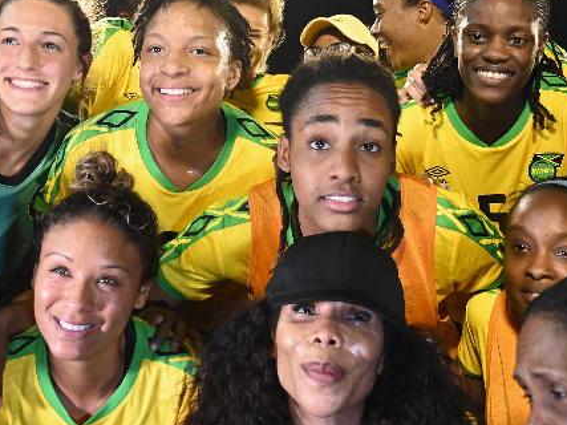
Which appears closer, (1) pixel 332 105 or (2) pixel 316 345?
(2) pixel 316 345

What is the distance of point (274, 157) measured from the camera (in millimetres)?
3692

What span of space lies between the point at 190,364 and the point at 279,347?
0.55 m

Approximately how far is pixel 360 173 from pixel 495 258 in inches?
27.1

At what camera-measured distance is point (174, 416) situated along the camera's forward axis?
3.15m

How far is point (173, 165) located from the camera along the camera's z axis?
3633mm

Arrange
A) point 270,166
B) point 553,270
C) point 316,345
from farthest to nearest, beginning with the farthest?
point 270,166, point 553,270, point 316,345

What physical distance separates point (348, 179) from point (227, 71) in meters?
0.90

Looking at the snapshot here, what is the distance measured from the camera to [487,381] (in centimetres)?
325

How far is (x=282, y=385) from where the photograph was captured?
2.85 meters

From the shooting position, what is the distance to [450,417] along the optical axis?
2868mm

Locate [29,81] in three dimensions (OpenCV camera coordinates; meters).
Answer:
(-0.98, -0.51, 3.39)

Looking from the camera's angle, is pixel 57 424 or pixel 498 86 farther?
pixel 498 86

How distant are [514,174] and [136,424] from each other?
6.35 feet

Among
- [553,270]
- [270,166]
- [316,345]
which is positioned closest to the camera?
[316,345]

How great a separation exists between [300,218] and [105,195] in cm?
70

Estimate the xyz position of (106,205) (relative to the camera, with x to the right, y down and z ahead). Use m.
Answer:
(-0.61, -0.03, 3.09)

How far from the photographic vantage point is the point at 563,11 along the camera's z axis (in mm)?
15265

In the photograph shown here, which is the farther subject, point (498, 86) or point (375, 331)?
point (498, 86)

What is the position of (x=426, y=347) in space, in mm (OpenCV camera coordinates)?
(458, 426, 2902)

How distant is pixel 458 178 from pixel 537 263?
2.87 ft

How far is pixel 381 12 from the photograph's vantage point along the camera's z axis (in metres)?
5.43

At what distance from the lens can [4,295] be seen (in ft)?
12.3
